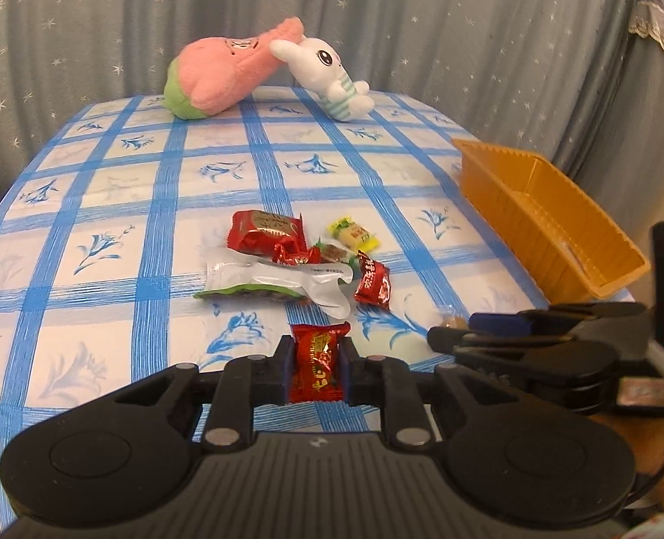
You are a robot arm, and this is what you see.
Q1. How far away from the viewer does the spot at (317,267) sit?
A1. Maybe 24.0cm.

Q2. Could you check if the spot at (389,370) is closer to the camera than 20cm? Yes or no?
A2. yes

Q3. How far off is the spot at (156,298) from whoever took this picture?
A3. The depth is 22.2cm.

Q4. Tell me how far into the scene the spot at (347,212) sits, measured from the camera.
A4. I'd estimate 33.5cm.

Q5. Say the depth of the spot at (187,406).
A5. Looks like 7.7cm.

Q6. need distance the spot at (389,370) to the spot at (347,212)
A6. Estimated: 25.8cm.

